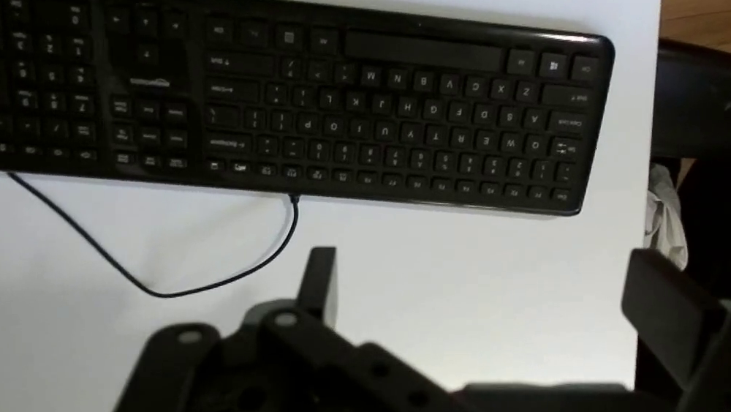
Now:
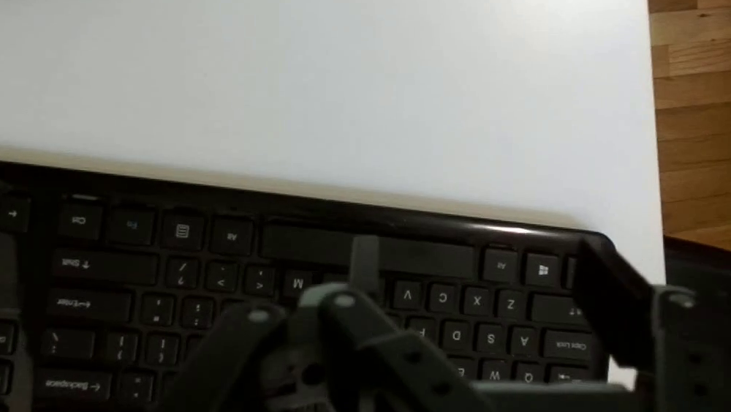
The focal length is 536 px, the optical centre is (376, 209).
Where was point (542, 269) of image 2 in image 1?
[553, 65]
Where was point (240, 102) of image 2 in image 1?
out of view
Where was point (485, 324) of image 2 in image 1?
[505, 106]
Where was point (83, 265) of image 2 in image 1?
[225, 62]
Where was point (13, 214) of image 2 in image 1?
[175, 25]
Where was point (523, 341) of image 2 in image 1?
[534, 119]
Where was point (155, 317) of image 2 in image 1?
[275, 99]
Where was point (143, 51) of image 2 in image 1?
out of view
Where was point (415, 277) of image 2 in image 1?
[455, 71]
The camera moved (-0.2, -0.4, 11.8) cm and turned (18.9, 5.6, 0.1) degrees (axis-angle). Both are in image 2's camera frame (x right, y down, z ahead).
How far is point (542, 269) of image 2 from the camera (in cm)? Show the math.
Same point in image 1: (553, 65)
Lens distortion: small
Corrected for the turn = (553, 65) rotated by (-18.9, -5.6, -0.1) degrees = (491, 246)
Shift in x = 491 - 542 = -51 px
Pixels from centre = 491 - 376 = 115 px
Depth = (focal length × move right - pixels from centre × move ahead) / shift = (536 × (-0.2) - 115 × 11.8) / (-51) = (-107.2 - 1357) / (-51) = -1464.2 / (-51) = 28.7 cm
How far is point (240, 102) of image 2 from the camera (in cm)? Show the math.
Same point in image 1: out of view, so can't triangulate
Estimated depth ≈ 28.1 cm
